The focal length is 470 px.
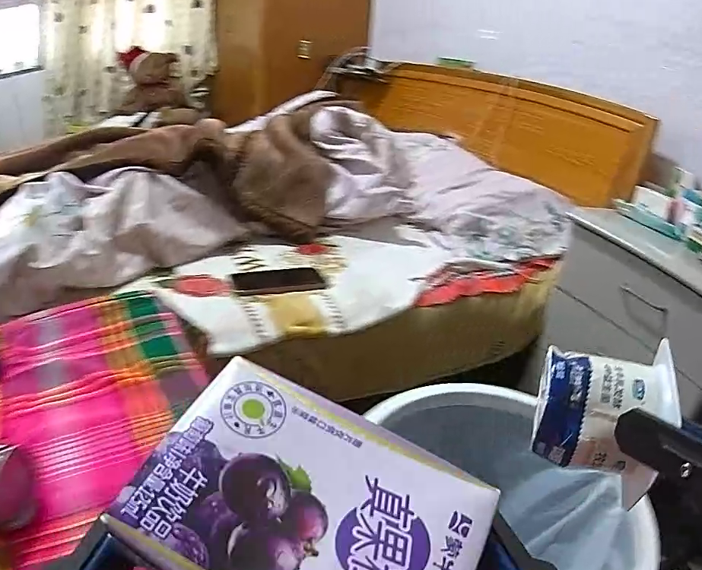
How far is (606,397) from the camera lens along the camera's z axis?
0.167 m

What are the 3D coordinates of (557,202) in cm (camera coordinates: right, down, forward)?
(48.6, -21.4, 102.8)

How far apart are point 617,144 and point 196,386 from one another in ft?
3.834

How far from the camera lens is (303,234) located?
0.958 m

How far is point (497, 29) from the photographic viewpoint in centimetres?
140.1

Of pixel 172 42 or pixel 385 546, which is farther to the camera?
pixel 172 42

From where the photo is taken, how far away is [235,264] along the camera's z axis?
2.687ft

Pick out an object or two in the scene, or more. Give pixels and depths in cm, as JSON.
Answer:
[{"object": "white trash bin", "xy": [457, 406], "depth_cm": 36.7}, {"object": "phone", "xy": [278, 279], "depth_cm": 78.2}, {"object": "plaid blanket", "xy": [122, 395], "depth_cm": 31.7}, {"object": "purple milk carton", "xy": [305, 532], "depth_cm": 7.6}]

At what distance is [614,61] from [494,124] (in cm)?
45.0

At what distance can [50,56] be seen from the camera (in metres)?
1.901

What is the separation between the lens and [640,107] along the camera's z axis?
1.037 m

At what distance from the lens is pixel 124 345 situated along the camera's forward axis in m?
0.377

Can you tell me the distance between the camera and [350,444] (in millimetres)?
92

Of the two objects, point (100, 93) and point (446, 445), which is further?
point (100, 93)

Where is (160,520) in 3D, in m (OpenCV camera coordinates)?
(-0.034, 0.042, 0.072)

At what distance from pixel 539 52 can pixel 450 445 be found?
1.380 metres

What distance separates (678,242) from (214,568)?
41.47 inches

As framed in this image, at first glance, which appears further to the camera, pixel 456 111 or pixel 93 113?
pixel 93 113
